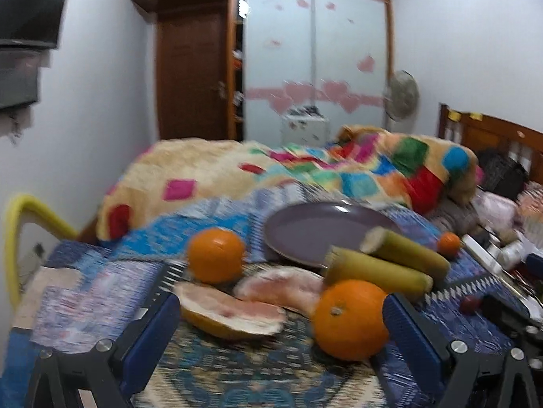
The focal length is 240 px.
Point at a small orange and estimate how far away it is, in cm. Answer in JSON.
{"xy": [216, 252], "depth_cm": 23.5}
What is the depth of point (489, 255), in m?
0.51
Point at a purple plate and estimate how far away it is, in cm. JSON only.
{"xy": [301, 232], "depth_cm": 33.9}
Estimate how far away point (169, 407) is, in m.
0.12
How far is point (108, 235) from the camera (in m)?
0.58
